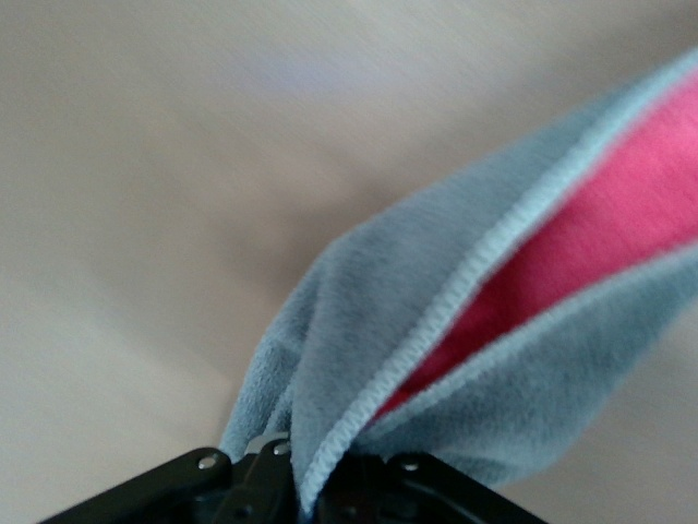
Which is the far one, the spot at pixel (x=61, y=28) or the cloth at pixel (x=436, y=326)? the spot at pixel (x=61, y=28)
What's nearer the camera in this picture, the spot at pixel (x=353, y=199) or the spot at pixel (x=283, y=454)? the spot at pixel (x=283, y=454)
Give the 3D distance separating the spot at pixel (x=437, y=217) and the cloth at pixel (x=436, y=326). about 32 mm
